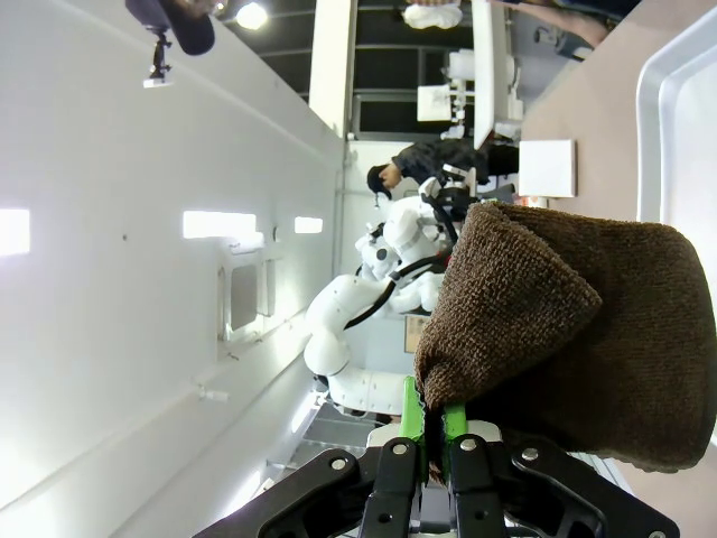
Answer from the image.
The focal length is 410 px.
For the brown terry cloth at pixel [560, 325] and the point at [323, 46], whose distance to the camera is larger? The point at [323, 46] is deeper.
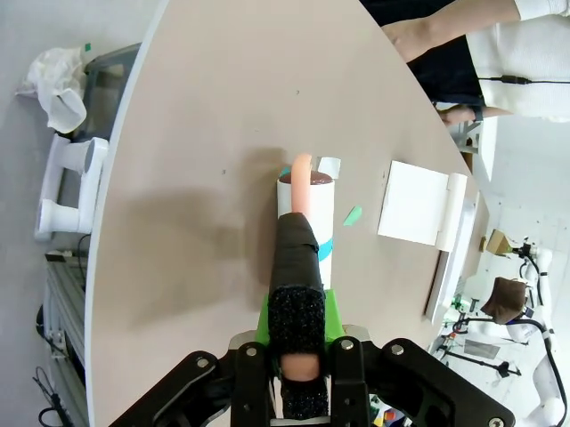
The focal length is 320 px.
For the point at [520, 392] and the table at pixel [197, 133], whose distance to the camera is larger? The point at [520, 392] is deeper.
